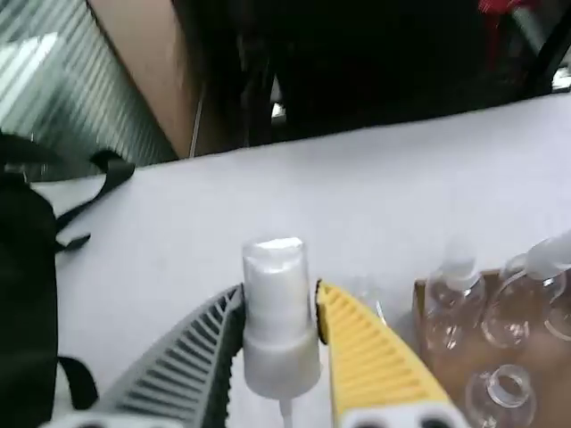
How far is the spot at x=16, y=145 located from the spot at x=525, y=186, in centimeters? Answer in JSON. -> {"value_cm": 54.0}
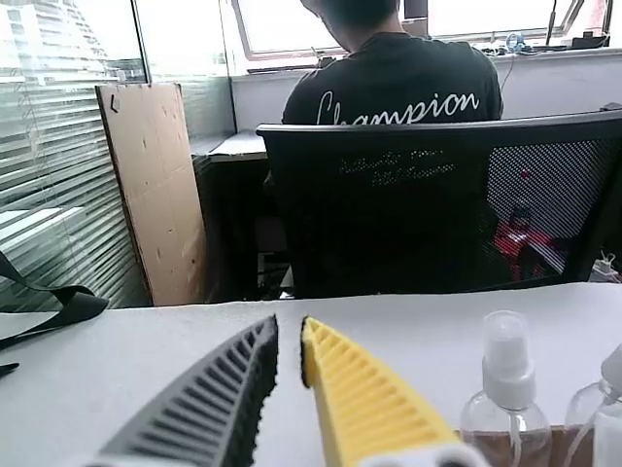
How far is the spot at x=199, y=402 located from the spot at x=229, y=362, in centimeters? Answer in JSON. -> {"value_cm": 1.3}
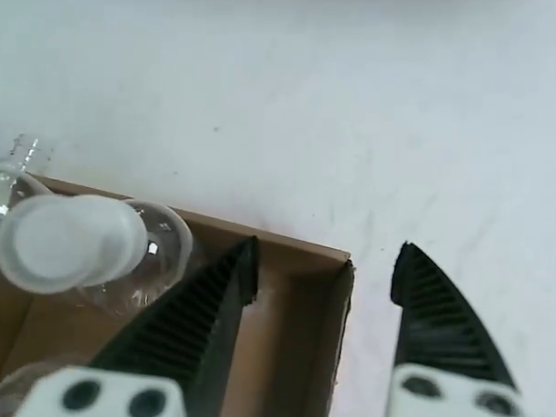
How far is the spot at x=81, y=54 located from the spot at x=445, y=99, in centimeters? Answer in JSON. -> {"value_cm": 24.8}
